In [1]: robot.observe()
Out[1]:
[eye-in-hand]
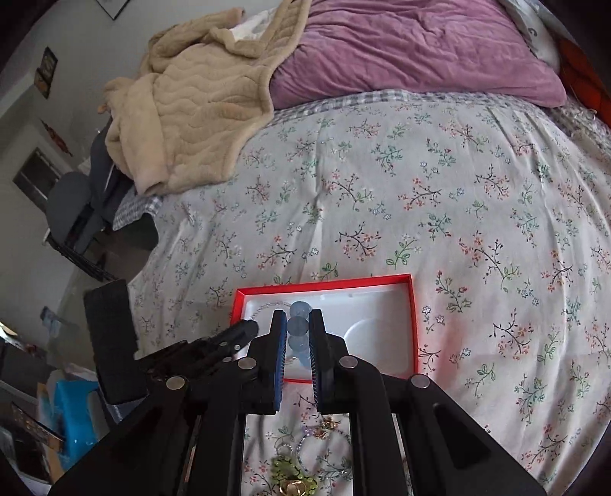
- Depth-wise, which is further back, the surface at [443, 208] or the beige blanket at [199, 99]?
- The beige blanket at [199, 99].
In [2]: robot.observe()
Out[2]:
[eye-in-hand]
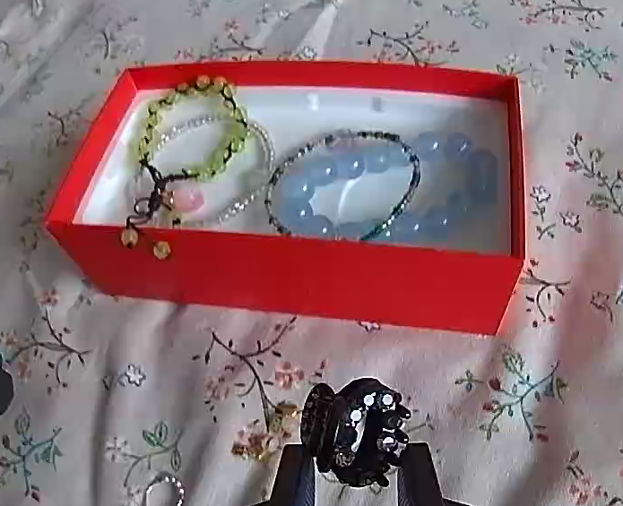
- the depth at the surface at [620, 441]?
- 17.0 cm.
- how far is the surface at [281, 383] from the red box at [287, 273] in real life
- 4.4 cm.
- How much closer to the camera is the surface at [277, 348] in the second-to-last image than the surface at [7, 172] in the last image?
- 22.2 cm.
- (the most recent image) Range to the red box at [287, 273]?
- 19.6 cm.
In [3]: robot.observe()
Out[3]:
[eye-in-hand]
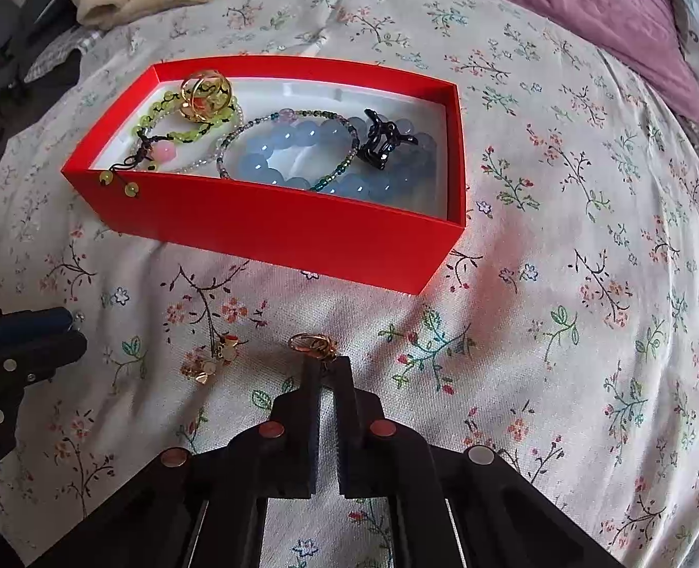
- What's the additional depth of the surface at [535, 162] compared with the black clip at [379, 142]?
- 5.5 cm.
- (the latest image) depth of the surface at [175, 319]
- 12.9 cm.
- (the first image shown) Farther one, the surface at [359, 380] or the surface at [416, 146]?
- The surface at [416, 146].
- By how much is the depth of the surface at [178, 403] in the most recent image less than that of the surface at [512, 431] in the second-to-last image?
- 6.7 cm.
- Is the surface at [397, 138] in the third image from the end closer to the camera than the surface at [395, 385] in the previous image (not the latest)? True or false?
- False.
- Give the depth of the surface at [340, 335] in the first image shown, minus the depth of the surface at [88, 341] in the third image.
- 8.0 cm.
